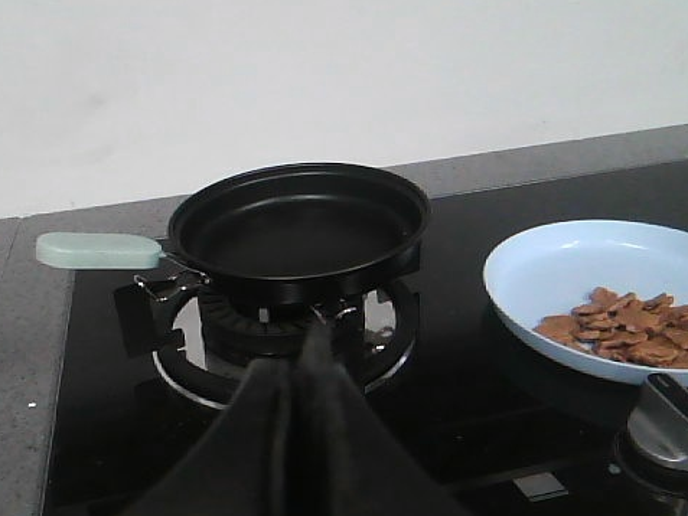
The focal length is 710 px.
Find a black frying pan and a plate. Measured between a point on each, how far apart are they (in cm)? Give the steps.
Black frying pan: at (307, 232), depth ~ 48.6 cm
Plate: at (544, 268), depth ~ 52.0 cm
Difference in the image plane ~ 17.6 cm
Depth difference = 52.0 - 48.6 = 3.4 cm
Total distance = sqrt(difference in the image plane**2 + depth difference**2) = sqrt(17.6**2 + 3.4**2) = 17.9 cm
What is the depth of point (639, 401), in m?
0.367
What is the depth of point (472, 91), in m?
0.729
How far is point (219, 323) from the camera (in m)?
0.436
